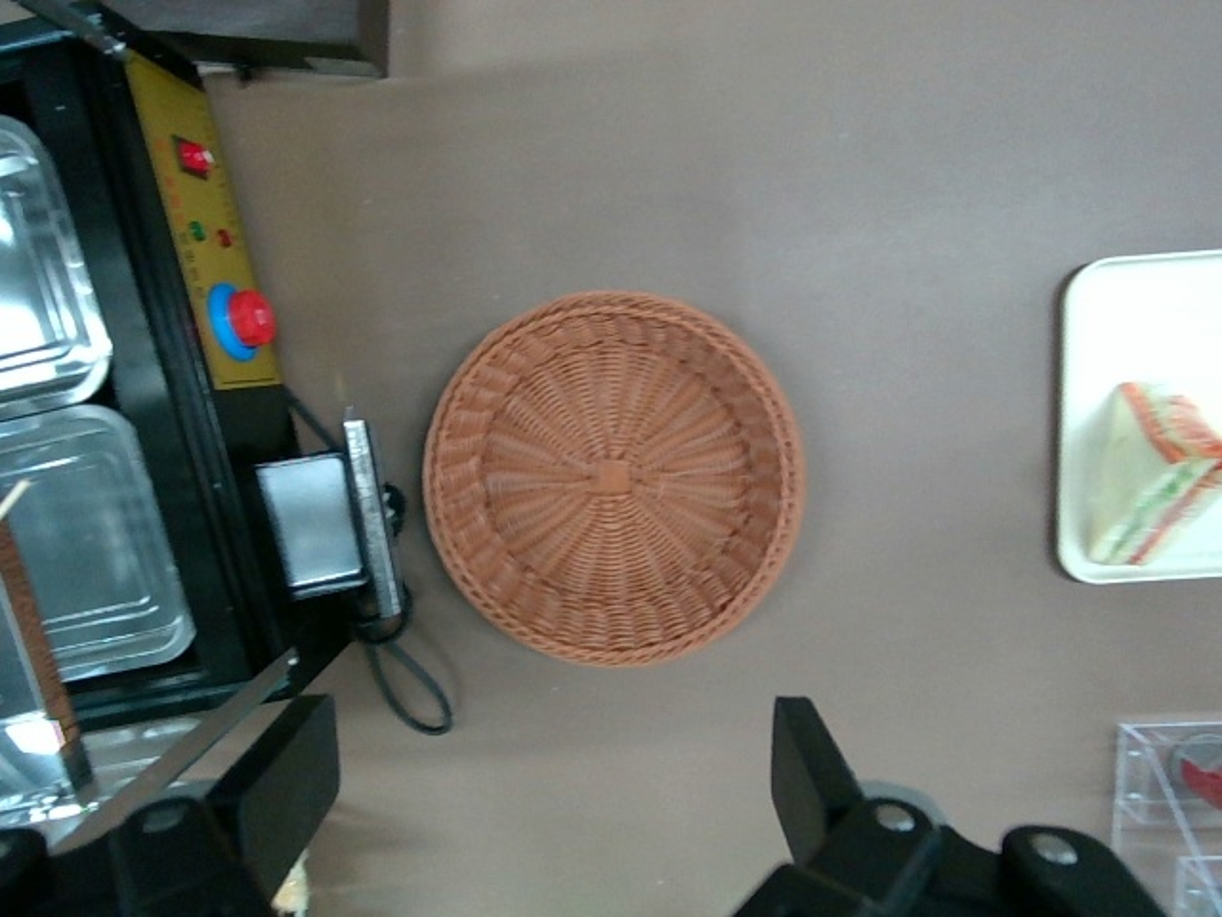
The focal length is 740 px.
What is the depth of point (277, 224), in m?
0.601
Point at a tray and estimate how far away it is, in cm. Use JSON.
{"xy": [1142, 316], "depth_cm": 58.6}
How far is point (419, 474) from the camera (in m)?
0.630
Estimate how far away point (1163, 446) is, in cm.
52.4
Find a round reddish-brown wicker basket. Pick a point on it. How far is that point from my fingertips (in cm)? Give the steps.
Where the fingertips would meet: pixel (561, 706), depth ≈ 16.3 cm
Round reddish-brown wicker basket: pixel (617, 482), depth ≈ 60.6 cm
Ahead = object depth − fingertip depth = 60.6 − 16.3 = 44.3 cm
Right of the fingertips ≈ 1.3 cm
Down from the fingertips ≈ -4.1 cm
Straight-line distance = √(ahead² + right² + down²) = √(44.3² + 1.3² + (-4.1)²) = 44.5 cm
